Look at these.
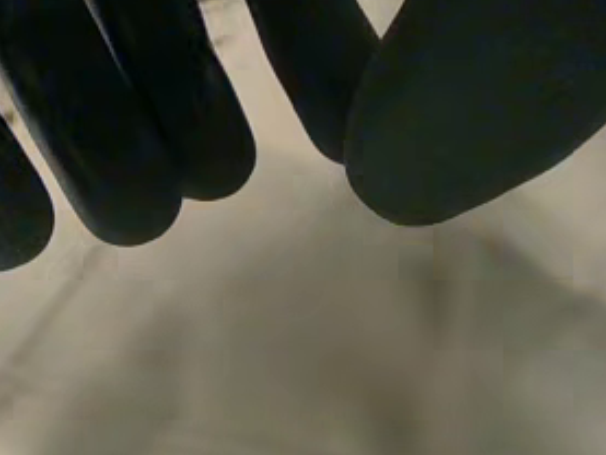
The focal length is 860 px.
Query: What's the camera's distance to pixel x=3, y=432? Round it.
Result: ~17 cm
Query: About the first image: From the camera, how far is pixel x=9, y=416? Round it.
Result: ~17 cm
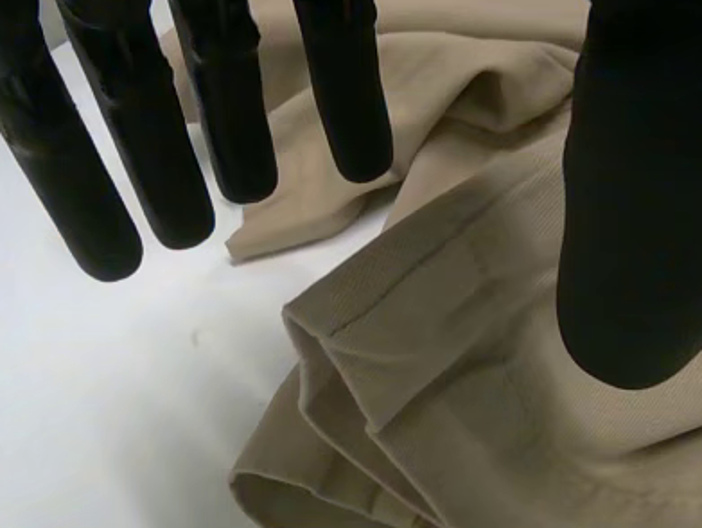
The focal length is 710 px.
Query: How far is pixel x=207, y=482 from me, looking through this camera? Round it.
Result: ~21 cm
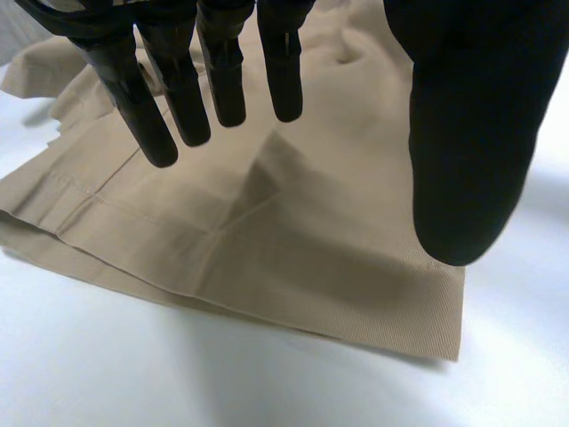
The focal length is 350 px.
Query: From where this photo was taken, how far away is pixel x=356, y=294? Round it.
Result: ~17 cm
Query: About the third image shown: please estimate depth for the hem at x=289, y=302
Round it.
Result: ~17 cm
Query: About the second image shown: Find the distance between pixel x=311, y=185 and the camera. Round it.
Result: ~28 cm
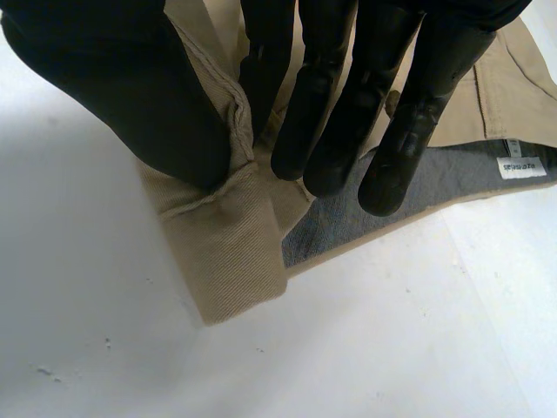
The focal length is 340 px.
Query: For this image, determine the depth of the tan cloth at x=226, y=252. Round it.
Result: ~12 cm
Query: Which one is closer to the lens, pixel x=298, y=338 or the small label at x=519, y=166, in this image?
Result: pixel x=298, y=338
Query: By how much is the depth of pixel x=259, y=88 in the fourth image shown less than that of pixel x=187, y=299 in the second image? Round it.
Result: 14 cm
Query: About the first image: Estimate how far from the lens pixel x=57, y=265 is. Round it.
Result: ~20 cm
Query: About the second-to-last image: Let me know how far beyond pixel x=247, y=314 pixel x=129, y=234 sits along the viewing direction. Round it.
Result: ~4 cm
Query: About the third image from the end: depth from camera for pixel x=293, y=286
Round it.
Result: ~26 cm
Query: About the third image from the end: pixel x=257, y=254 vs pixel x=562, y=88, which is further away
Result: pixel x=257, y=254
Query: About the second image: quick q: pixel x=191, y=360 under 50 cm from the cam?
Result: yes
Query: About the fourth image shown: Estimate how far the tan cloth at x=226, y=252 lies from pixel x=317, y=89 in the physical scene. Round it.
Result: ~7 cm
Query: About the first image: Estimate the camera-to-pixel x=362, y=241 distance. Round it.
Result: ~18 cm
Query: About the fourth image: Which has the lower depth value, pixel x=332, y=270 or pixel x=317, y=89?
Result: pixel x=317, y=89
